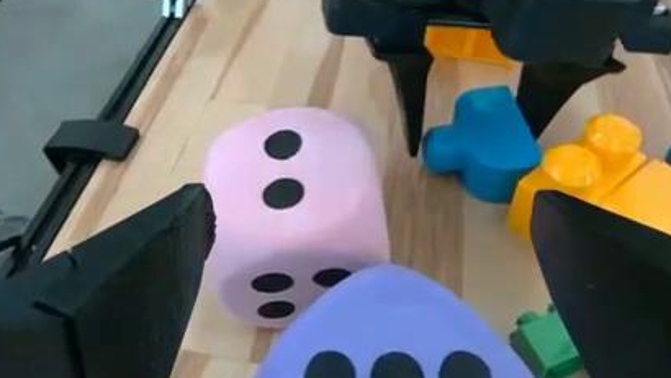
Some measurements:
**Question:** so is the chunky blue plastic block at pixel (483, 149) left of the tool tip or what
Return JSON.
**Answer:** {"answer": false}

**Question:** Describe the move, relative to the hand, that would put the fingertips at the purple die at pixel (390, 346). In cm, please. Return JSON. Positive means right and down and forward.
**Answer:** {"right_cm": 1.2, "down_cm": 7.7, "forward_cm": 4.3}

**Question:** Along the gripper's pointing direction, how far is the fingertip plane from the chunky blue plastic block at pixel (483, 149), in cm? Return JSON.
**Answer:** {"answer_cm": 16.9}

